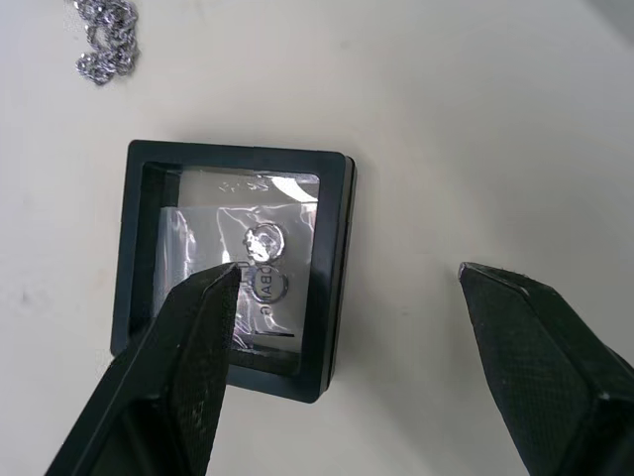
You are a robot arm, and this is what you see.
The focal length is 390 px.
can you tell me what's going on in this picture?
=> two dark gripper fingers reach over a pale surface where a black-framed case holds a clear bag with small round shiny items, and a shiny silver chain sits near the top left.
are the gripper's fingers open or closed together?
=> they're open, with a wide gap between them.
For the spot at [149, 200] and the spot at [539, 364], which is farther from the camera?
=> the spot at [149, 200]
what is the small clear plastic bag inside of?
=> it's inside the square black-framed case.
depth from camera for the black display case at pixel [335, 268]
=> approx. 111 mm
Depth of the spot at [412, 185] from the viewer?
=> approx. 120 mm
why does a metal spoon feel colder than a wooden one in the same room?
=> metal conducts heat away from your hand faster than wood does.
